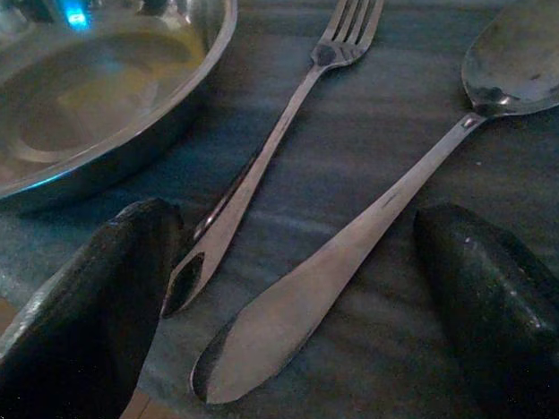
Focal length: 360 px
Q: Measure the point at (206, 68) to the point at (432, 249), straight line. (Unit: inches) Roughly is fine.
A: Around 3 inches, point to point.
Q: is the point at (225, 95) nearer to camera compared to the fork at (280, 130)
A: no
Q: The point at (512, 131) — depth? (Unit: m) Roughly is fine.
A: Close to 0.12 metres.
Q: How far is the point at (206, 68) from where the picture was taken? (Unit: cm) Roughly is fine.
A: Depth: 11 centimetres.
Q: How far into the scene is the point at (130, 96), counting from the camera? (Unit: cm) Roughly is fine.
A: 16 centimetres or so.
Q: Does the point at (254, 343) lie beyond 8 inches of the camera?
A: no
